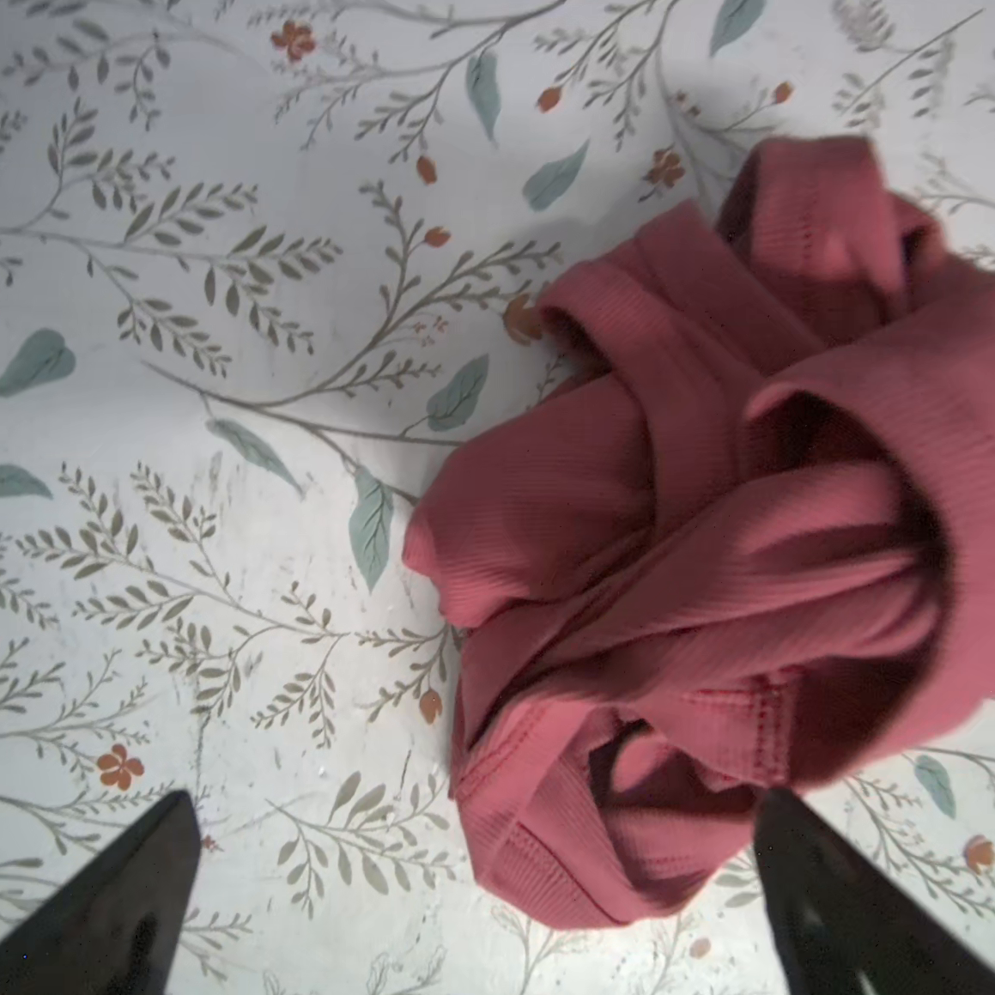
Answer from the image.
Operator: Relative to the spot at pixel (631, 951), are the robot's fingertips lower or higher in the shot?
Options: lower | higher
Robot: higher
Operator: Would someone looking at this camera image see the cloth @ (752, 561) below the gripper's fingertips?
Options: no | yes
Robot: no
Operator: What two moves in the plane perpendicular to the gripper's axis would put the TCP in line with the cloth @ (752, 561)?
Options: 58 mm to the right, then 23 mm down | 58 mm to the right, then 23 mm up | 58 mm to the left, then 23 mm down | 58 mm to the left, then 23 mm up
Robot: 58 mm to the right, then 23 mm up
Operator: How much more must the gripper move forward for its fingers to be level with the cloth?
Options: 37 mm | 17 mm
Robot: 37 mm
